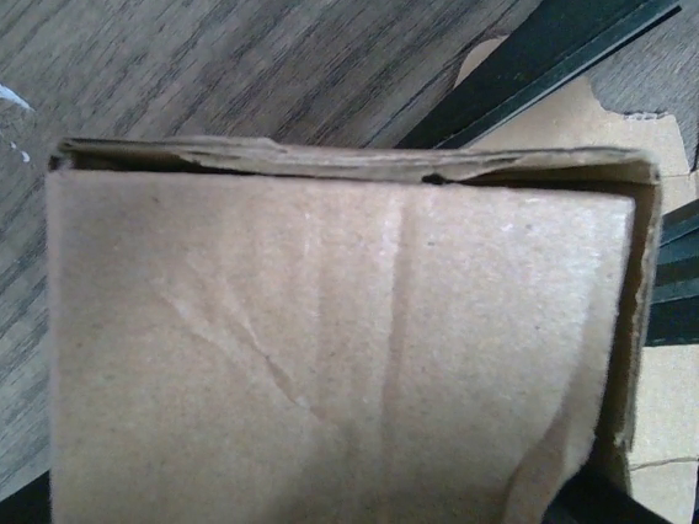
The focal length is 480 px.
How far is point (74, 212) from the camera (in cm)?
4.4
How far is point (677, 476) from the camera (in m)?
0.182
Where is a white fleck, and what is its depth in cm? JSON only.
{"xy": [3, 92], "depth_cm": 13.9}
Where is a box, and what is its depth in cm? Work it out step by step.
Location: (303, 333)
Endpoints: (52, 330), (643, 330)
Span in the image = 643 - 52 = 591 px
Actual span ≈ 5.9 cm
Depth = focal length · actual span / span in the image = 480 · 5.9 / 591 = 4.8 cm
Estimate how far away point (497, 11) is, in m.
0.149
